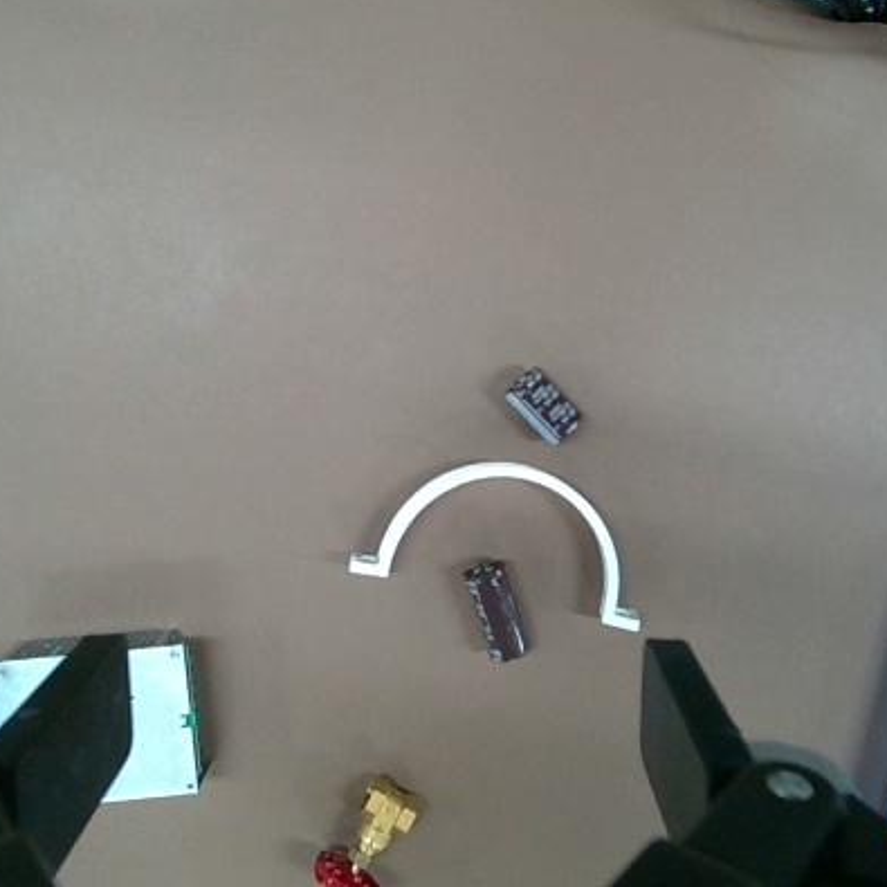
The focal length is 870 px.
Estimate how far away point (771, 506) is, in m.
0.61
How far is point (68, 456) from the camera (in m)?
0.59
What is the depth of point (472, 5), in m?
0.59
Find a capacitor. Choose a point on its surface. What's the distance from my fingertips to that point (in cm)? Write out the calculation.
Where the fingertips would meet: pixel (386, 686), depth ≈ 16.4 cm
Capacitor: pixel (486, 582), depth ≈ 57.8 cm
Ahead = object depth - fingertip depth = 57.8 - 16.4 = 41.4 cm
Right of the fingertips ≈ 4.1 cm
Down from the fingertips ≈ 8.7 cm
Total distance = √(ahead² + right² + down²) = √(41.4² + 4.1² + 8.7²) = 42.5 cm
